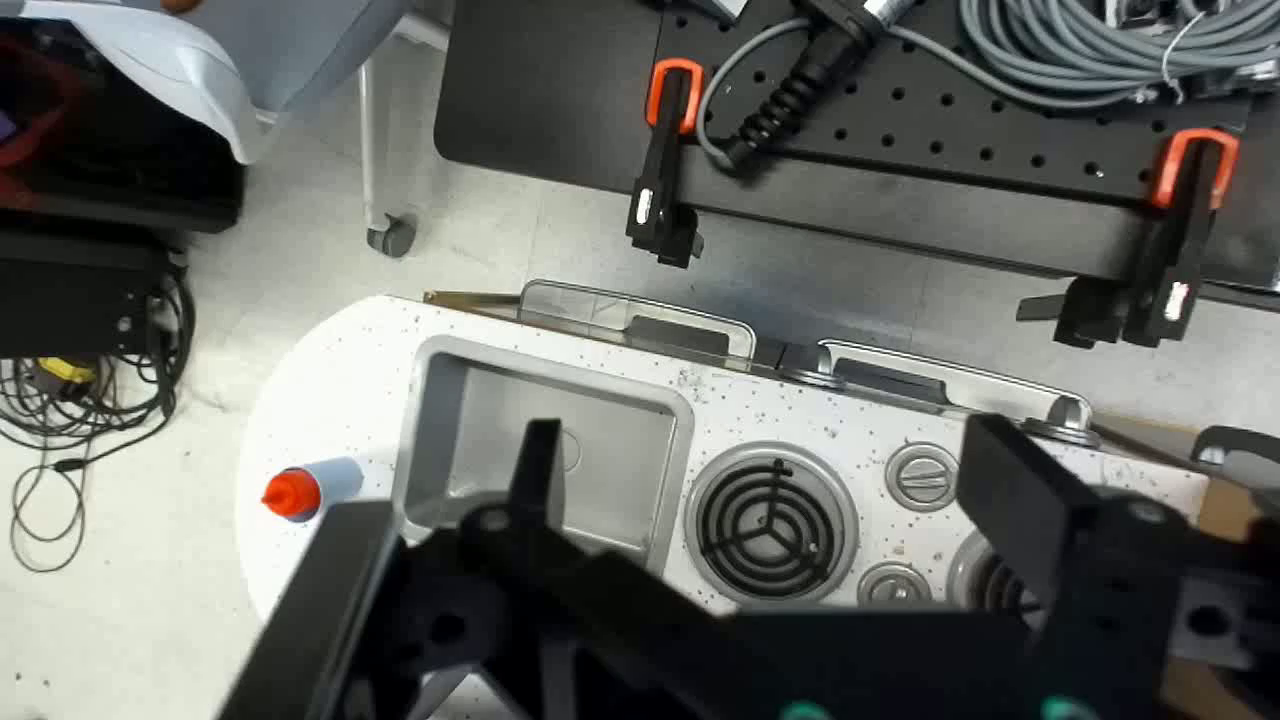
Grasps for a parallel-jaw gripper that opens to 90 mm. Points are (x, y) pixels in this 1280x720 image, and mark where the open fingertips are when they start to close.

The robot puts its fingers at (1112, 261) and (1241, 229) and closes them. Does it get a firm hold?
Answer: Yes

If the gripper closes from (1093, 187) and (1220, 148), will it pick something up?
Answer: No

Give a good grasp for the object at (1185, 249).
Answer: [[1133, 229], [1216, 249]]

